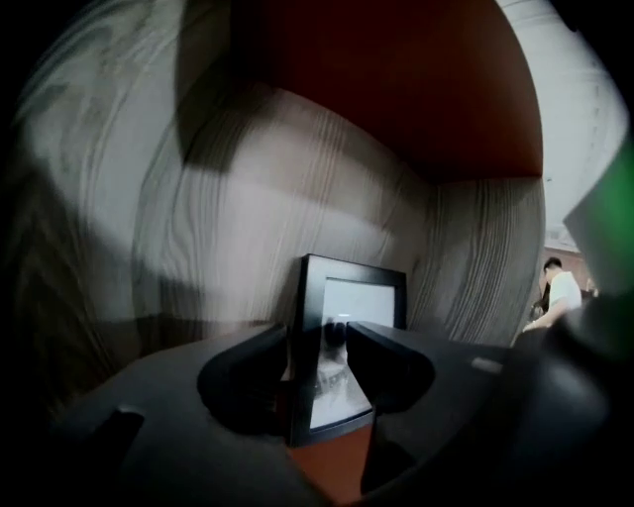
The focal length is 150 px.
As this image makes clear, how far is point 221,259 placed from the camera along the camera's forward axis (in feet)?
0.293

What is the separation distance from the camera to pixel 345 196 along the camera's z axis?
11.6 cm

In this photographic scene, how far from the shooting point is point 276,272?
0.105 meters

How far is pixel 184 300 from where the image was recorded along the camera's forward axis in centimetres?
8.1

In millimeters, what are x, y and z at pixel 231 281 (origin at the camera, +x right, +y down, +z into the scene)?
(-59, 21, 94)

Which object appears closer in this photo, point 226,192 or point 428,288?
point 226,192

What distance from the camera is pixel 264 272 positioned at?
102 mm

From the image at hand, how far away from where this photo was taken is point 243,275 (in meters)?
0.097

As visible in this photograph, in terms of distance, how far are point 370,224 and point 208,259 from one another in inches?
5.16

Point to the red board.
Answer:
(332, 470)

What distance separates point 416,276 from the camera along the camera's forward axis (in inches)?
6.06

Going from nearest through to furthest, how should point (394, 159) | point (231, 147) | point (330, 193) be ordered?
point (231, 147) < point (330, 193) < point (394, 159)

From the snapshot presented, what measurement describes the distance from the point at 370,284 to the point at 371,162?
0.109 metres

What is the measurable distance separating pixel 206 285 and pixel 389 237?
0.530 feet

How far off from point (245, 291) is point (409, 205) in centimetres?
17.9

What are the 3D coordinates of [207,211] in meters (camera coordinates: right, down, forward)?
(-0.070, -0.025, 0.081)

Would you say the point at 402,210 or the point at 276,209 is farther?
the point at 402,210

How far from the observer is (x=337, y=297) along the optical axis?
0.371 feet
